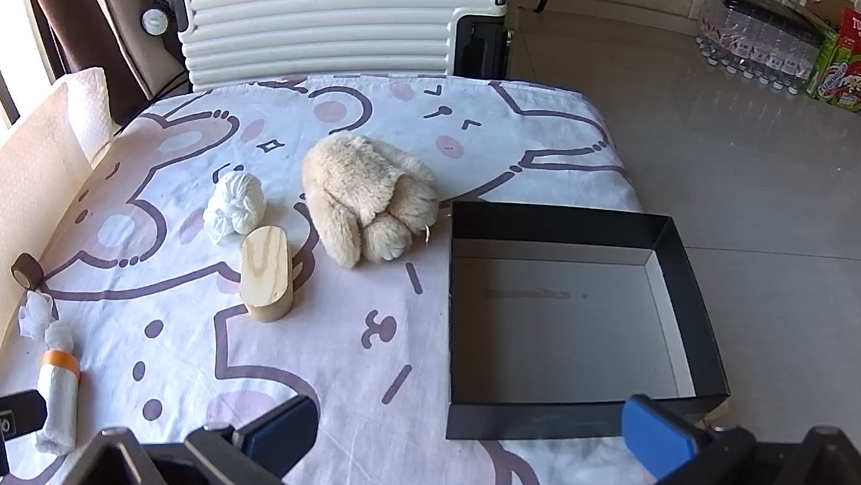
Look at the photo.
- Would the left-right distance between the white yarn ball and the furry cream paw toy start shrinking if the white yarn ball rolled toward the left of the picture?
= no
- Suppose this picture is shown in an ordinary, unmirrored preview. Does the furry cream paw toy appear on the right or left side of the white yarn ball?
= right
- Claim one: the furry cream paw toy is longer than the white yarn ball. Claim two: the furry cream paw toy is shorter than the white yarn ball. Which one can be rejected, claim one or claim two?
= claim two
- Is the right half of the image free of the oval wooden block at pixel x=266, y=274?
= yes
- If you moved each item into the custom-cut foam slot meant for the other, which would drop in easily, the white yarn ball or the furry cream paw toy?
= the white yarn ball
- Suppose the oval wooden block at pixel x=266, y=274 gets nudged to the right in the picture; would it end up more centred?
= yes
